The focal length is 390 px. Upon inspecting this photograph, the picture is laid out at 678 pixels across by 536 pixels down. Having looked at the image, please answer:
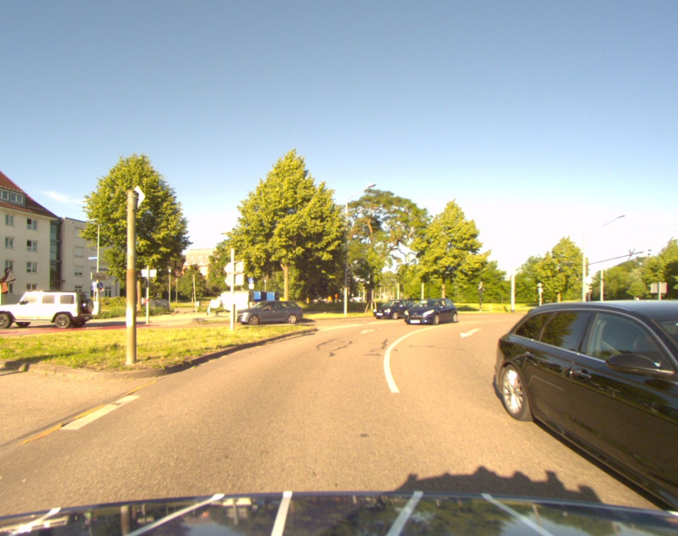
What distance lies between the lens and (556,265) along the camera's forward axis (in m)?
55.1

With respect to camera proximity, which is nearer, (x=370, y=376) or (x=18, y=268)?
(x=370, y=376)

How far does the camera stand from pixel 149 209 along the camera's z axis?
2564 cm

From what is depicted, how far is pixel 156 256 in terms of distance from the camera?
2689 cm

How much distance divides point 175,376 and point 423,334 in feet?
44.0

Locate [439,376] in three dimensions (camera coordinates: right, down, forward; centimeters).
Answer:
(212, 237, 863)

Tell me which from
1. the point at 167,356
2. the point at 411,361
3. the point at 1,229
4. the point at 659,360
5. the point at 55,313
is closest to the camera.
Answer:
the point at 659,360

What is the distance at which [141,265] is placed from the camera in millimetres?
27672

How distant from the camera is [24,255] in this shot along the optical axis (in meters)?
42.6

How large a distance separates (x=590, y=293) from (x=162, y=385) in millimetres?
48940

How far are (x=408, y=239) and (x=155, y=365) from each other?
37.6m

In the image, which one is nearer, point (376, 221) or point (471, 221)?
point (471, 221)

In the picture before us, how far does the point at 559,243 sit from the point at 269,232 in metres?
45.5

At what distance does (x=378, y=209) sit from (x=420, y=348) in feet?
106

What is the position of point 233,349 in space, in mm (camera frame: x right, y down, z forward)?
(-3181, 2416, 10988)

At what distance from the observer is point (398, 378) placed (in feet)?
27.4

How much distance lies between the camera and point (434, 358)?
11.1 metres

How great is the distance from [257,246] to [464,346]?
17.0 meters

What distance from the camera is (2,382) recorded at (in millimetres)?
6718

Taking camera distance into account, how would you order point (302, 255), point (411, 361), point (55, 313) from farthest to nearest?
point (302, 255)
point (55, 313)
point (411, 361)

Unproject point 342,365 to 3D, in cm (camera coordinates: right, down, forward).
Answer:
(4, 253, 993)

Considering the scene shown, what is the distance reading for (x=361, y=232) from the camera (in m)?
48.5
